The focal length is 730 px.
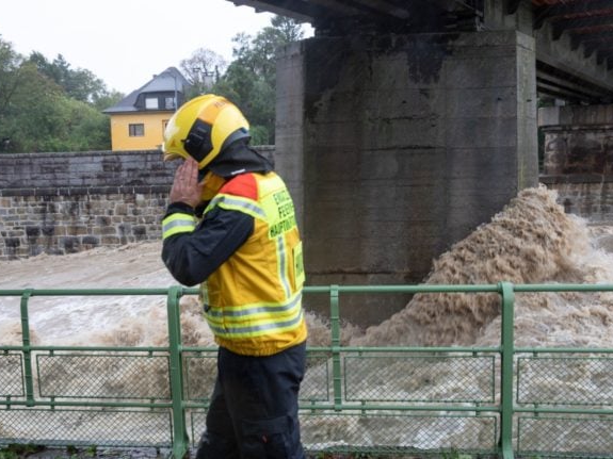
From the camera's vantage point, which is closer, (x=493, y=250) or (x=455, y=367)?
(x=455, y=367)

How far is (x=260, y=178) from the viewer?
311cm

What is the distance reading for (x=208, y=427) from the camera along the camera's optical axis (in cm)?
343

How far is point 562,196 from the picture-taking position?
22.8 metres

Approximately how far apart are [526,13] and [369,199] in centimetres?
470

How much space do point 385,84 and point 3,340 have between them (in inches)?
319

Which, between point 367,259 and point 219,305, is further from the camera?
point 367,259

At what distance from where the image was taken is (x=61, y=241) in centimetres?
2196

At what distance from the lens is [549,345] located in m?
8.17

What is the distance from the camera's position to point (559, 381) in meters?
4.77

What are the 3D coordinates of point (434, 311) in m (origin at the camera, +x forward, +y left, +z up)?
(9.80, -1.71, -1.10)

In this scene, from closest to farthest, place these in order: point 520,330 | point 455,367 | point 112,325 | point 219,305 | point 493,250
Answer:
point 219,305 → point 455,367 → point 520,330 → point 493,250 → point 112,325

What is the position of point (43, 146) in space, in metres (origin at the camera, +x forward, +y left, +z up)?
(52.06, 18.86, 5.96)

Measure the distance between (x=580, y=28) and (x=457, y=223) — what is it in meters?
6.25

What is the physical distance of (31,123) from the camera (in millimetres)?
50147

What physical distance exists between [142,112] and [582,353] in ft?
177

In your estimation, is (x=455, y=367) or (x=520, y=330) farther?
(x=520, y=330)

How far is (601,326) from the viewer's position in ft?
28.7

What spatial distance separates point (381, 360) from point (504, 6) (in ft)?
28.2

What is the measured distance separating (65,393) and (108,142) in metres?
57.2

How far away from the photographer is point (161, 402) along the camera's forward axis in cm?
482

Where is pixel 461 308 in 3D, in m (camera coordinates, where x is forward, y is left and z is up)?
(9.50, -2.00, -1.02)

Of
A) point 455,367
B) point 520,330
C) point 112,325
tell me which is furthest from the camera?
point 112,325
